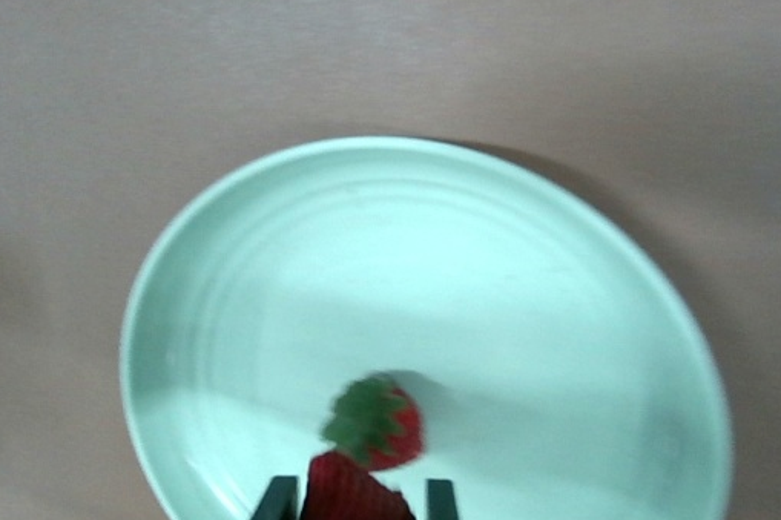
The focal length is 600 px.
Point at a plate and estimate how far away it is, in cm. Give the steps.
Location: (516, 287)
Endpoints: (125, 313), (722, 400)
Size in the image = √((722 − 125)² + (400 − 313)²) = 603 px
Real size ≈ 18.5 cm
Distance from the camera = focal length × real size ÷ size in the image = 600 × 18.5 ÷ 603 = 18.4 cm
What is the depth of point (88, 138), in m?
0.212
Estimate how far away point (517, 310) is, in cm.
18.4
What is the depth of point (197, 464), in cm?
23.3
